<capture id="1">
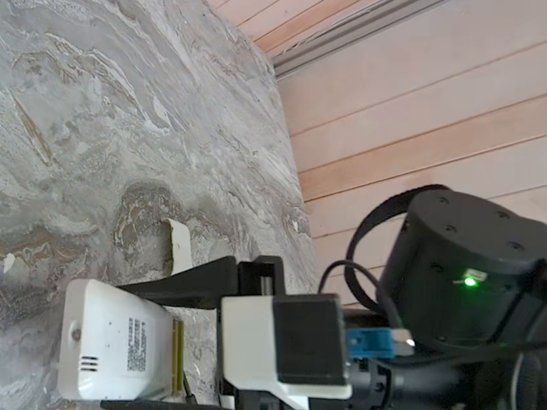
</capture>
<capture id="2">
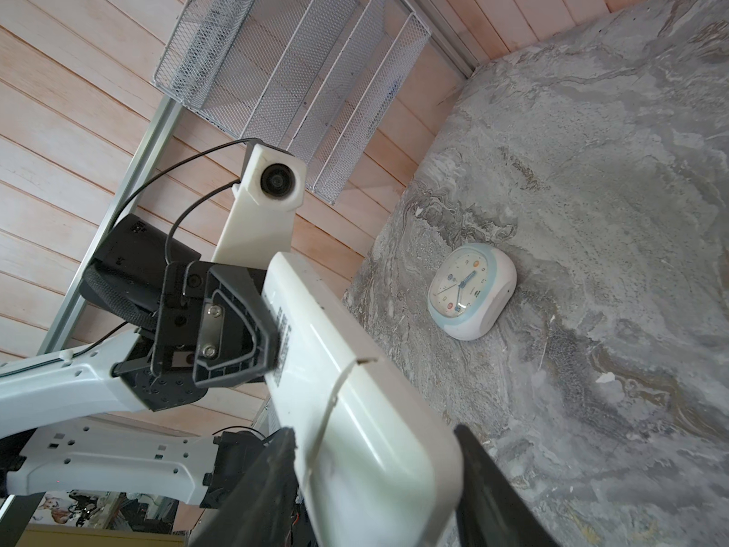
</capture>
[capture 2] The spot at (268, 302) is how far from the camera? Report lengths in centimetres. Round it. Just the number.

15

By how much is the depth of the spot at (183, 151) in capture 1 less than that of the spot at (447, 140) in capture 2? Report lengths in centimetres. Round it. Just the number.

10

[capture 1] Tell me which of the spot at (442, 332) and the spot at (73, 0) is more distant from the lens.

spot at (73, 0)

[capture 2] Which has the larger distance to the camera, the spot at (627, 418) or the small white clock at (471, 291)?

small white clock at (471, 291)

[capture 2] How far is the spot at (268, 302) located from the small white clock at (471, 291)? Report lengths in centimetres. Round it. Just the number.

23

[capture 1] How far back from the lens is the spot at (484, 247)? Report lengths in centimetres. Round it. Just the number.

24

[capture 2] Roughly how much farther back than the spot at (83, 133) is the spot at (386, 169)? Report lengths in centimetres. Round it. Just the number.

18

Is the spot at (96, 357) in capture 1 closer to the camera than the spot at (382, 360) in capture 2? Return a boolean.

false

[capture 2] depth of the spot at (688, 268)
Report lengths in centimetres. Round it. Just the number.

21

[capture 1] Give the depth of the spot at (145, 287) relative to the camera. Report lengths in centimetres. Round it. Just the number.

25

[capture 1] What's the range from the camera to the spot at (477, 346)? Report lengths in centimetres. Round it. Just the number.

26

